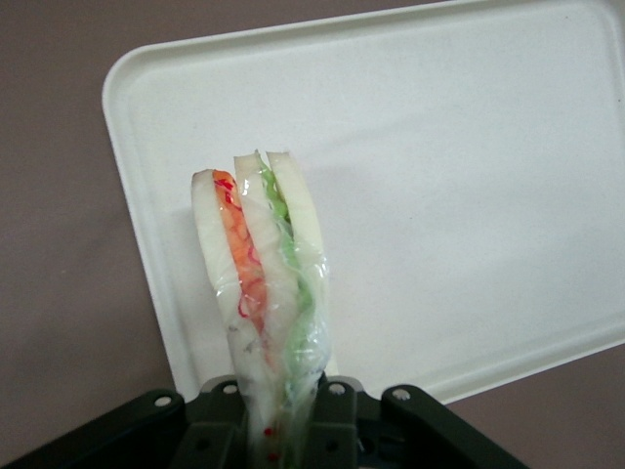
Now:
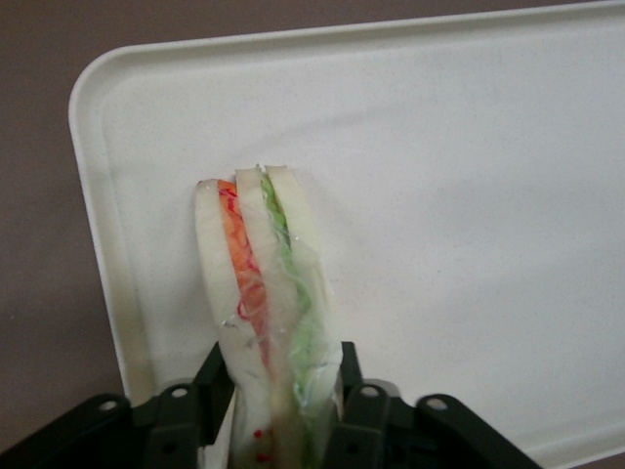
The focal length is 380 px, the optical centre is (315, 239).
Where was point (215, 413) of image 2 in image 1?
on the gripper
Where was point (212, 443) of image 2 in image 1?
on the gripper
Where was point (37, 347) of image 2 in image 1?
[86, 296]
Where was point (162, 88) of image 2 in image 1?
[174, 79]
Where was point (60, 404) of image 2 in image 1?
[107, 342]
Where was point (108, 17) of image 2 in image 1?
[126, 24]
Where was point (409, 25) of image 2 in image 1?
[372, 17]
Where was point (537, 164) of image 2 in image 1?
[486, 126]
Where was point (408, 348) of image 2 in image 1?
[390, 283]
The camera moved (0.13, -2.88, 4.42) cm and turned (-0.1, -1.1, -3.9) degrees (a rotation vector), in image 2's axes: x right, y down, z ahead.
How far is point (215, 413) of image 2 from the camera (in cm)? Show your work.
Match in image 1: it moves with the camera, so can't triangulate
Estimated depth: about 12.8 cm
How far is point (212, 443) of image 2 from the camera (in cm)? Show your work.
Match in image 1: it moves with the camera, so can't triangulate
Estimated depth: about 12.6 cm
